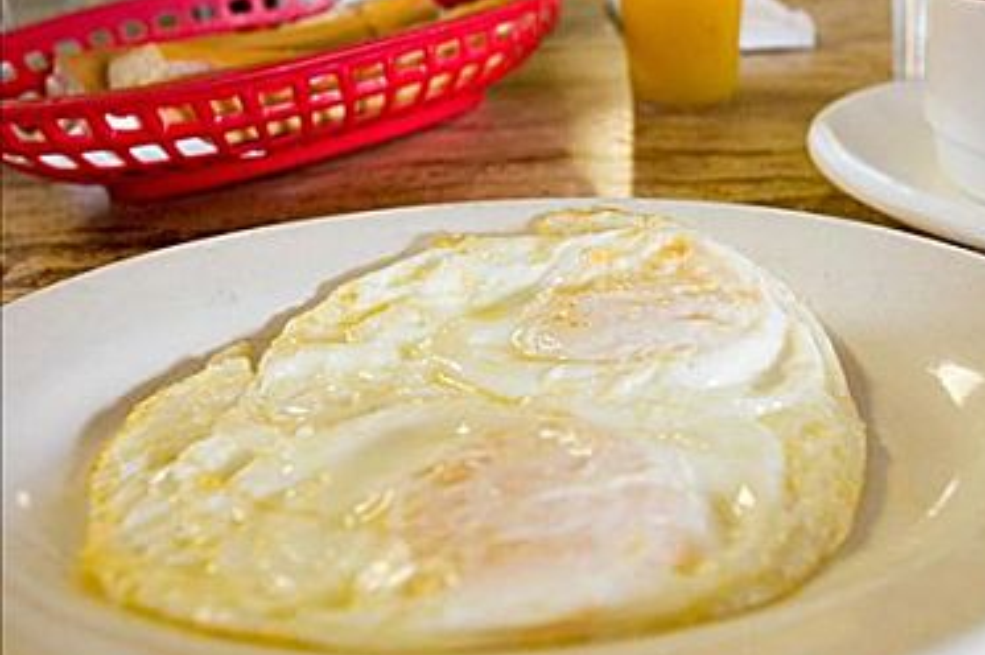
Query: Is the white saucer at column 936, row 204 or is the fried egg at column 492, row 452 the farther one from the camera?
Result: The farther one is the white saucer.
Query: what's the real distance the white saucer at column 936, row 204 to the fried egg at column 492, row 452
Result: Around 17.1 cm, point to point.
